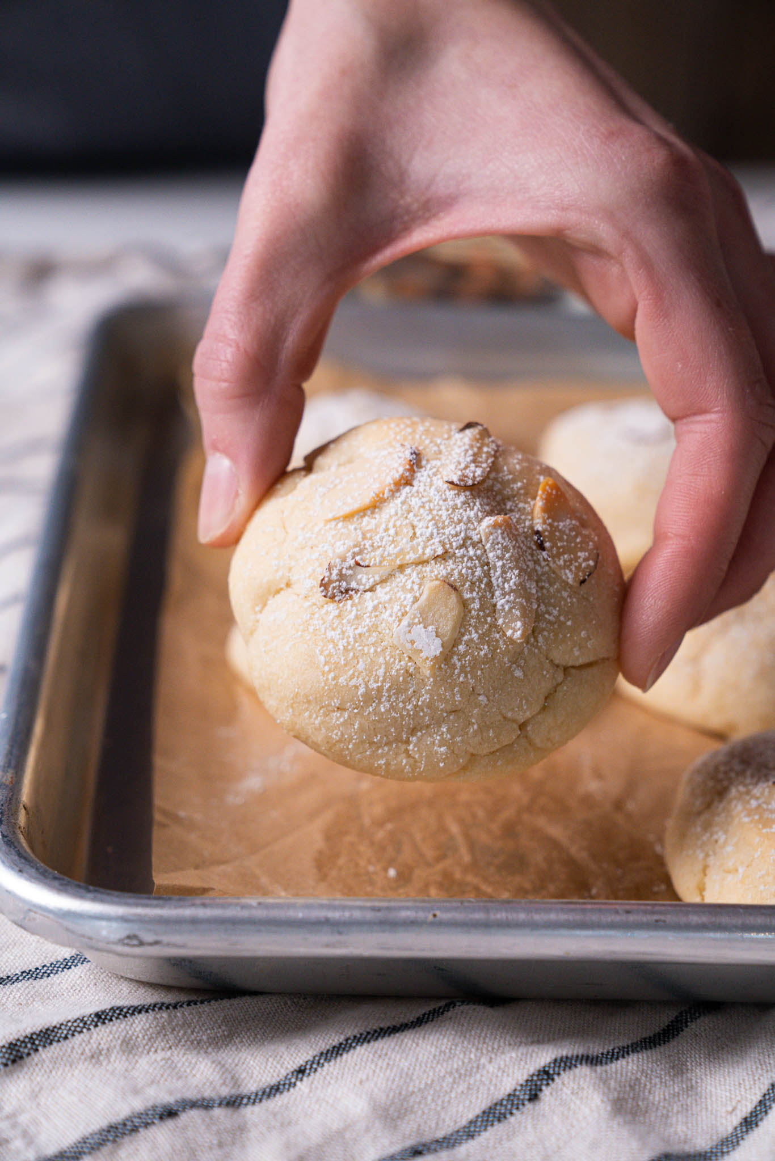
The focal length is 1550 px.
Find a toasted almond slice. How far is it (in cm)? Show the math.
Location: (510, 576)
Opposite edges: (498, 516), (523, 640)
Size in pixels = √((523 - 498)² + (640 - 516)²) = 126 px
Actual size ≈ 2.0 cm
Distance = focal length × actual size / size in pixels = 1550 × 2.0 / 126 = 24.6 cm
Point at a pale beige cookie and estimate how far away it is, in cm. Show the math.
Location: (428, 602)
Opposite edges: (236, 550), (616, 651)
Size in pixels = √((616 - 236)² + (651 - 550)²) = 393 px
Actual size ≈ 6.4 cm
Distance = focal length × actual size / size in pixels = 1550 × 6.4 / 393 = 25.2 cm
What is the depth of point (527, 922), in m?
0.23
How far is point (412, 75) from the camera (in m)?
0.27
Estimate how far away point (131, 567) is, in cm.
35.7
